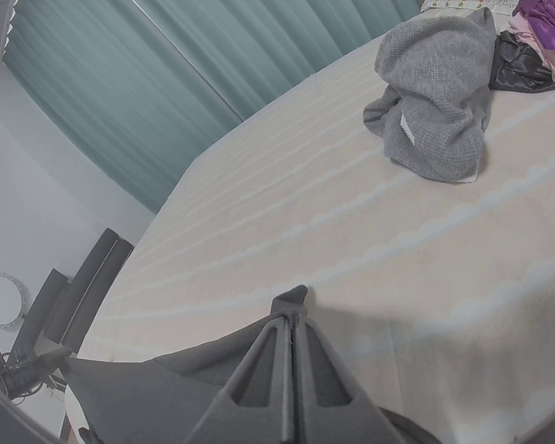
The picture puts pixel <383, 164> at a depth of 25.4 cm.
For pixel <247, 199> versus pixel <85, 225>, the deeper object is pixel <85, 225>.
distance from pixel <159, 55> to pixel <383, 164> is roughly 169.8 cm
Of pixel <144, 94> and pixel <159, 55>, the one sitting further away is pixel <144, 94>.
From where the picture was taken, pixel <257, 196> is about 42.3 cm away.
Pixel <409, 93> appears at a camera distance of 19.1 cm.
